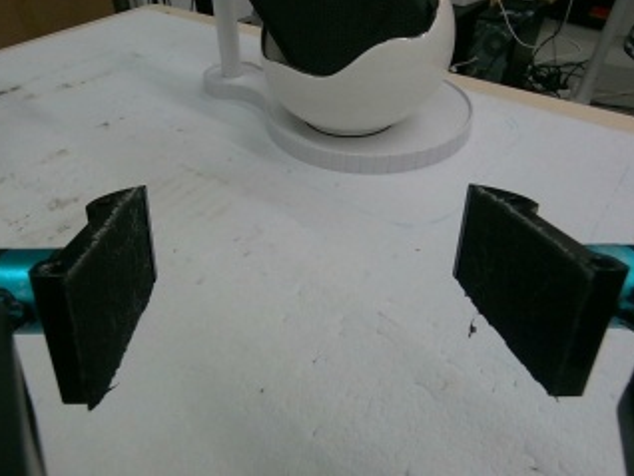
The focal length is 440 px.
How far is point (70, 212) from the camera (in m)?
0.299
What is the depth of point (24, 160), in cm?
35.6
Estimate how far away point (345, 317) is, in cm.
21.7
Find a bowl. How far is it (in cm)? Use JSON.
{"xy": [359, 100], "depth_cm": 27.8}
